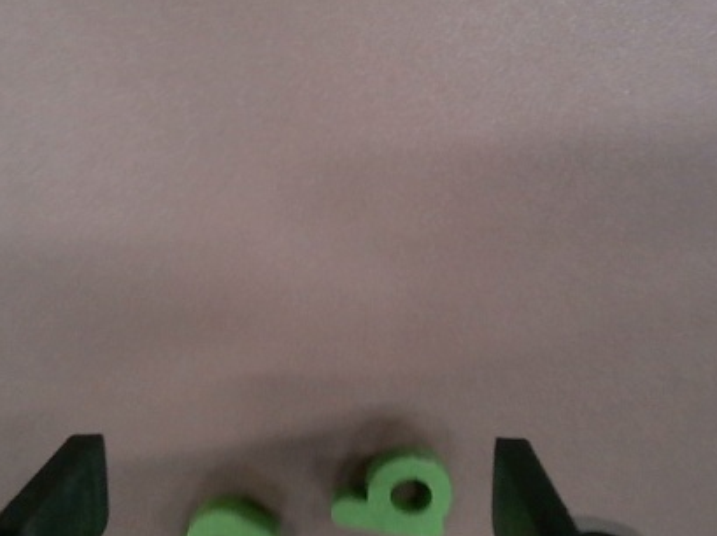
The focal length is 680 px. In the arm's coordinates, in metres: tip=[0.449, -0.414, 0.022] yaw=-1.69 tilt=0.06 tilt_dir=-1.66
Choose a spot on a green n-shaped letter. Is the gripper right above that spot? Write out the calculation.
Green n-shaped letter: pixel (234, 533)
Where the gripper would land: (299, 431)
Error right in the image ≈ -0.019 m
Error up in the image ≈ -0.026 m
Image right, in the arm's axes = (cos(yaw), sin(yaw)) = (cos(-1.69), sin(-1.69)) = (-0.119, -0.993)
Image up, in the arm's axes = (-sin(yaw), cos(yaw)) = (0.993, -0.119)
Move = error right × image right + error up × image up = -0.019 × (-0.119, -0.993) + (-0.026) × (0.993, -0.119) = (-0.024, 0.022) m
Target = tip + move = (0.449, -0.414) + (-0.024, 0.022) = (0.425, -0.392) m
Length of the move = √((-0.024)² + 0.022²) = 0.033 m
Lined up (within 0.02 m)? 0.033 ≥ 0.02, so no
